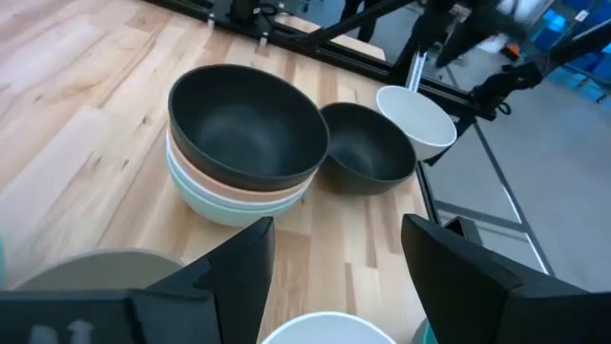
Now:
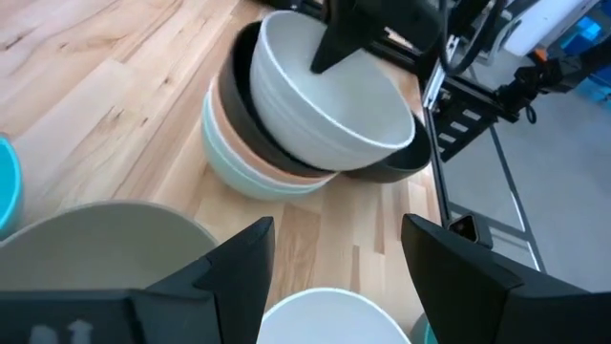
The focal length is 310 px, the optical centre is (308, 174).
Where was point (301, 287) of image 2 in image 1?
[296, 313]
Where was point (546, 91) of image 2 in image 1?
[518, 87]
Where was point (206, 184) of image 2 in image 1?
[192, 220]
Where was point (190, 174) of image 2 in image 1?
[175, 211]
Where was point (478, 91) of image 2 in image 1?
[454, 94]
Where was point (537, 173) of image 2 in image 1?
[526, 164]
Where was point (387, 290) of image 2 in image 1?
[383, 304]
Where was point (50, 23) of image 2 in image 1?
[24, 78]
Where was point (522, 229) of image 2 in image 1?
[519, 222]
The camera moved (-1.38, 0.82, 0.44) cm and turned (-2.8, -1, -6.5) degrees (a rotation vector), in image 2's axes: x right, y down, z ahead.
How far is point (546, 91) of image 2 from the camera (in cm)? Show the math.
Same point in image 1: (518, 87)
Lens distortion: small
With the camera's turn undone = (518, 87) rotated by (2.8, 1, 6.5) degrees = (538, 95)
Shift in x = 538 - 546 = -8 px, too small to triangulate
Depth by eye ≈ 66.0 cm
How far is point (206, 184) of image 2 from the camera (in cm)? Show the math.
Same point in image 1: (192, 220)
Lens distortion: small
With the camera's turn undone = (192, 220) rotated by (2.8, 1, 6.5) degrees = (195, 191)
Shift in x = 195 - 206 = -11 px
Pixels from centre = 195 - 308 = -113 px
Depth = (focal length · move right - pixels from centre · move ahead) / shift = (310 · (-1.38) - (-113) · 0.44) / (-11) = (-427.8 - (-49.72)) / (-11) = -378.08 / (-11) = 34.4 cm
